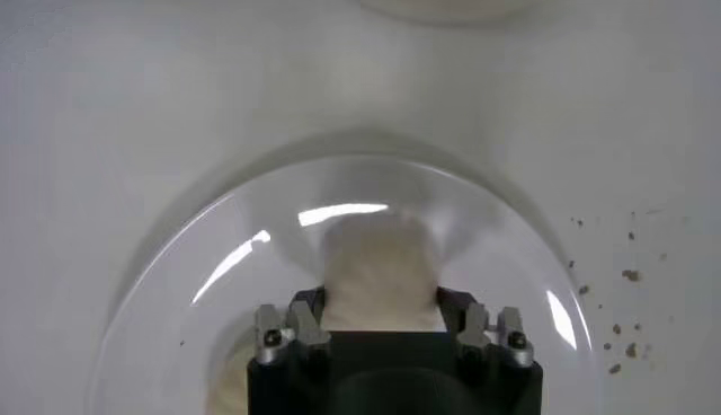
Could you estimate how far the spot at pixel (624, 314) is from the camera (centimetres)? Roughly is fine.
28 cm
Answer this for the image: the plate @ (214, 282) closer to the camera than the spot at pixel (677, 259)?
Yes
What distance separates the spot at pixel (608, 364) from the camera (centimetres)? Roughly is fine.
27 cm
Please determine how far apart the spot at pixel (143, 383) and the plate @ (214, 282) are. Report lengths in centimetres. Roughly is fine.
7 cm
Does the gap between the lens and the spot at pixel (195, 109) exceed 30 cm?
No
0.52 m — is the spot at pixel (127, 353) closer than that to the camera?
Yes
